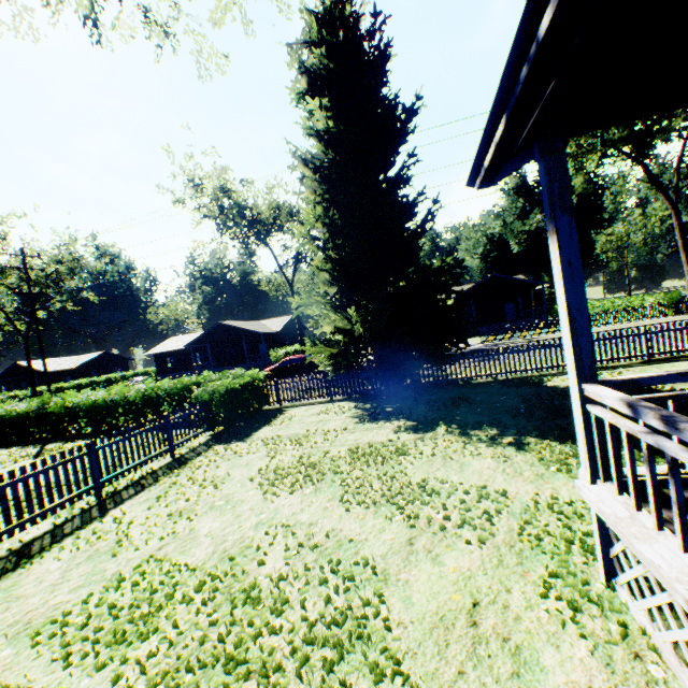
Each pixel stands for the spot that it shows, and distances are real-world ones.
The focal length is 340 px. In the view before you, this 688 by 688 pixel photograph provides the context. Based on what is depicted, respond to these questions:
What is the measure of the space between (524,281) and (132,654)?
42603 mm

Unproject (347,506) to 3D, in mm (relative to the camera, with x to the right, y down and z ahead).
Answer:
(64, 2757, 5824)

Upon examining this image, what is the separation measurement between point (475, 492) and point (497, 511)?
667 millimetres

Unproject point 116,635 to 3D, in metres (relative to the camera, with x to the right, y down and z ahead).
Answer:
(-2.52, 3.24, 3.82)

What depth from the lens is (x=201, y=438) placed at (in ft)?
41.1

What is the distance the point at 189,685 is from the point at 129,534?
3.85m

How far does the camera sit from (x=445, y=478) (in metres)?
6.30

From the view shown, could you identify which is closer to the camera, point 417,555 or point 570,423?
point 417,555

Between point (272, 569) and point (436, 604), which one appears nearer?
point (436, 604)

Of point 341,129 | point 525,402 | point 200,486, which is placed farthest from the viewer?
point 341,129

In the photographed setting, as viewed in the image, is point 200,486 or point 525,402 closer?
point 200,486

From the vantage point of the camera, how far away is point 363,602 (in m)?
3.71

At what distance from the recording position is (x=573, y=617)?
10.2 feet

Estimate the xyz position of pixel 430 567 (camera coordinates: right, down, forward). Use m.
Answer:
(1.04, 2.68, 4.13)

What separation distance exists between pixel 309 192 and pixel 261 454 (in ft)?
31.3

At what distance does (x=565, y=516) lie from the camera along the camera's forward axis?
4594 millimetres

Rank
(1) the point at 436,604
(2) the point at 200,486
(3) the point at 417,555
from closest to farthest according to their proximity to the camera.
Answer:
(1) the point at 436,604, (3) the point at 417,555, (2) the point at 200,486

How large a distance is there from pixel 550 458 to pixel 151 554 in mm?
6975

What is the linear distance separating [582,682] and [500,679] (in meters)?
0.60

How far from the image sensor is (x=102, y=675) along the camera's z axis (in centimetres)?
339

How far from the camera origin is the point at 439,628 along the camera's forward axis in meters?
3.30

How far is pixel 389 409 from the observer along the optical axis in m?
12.2

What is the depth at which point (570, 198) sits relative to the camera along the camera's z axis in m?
3.29
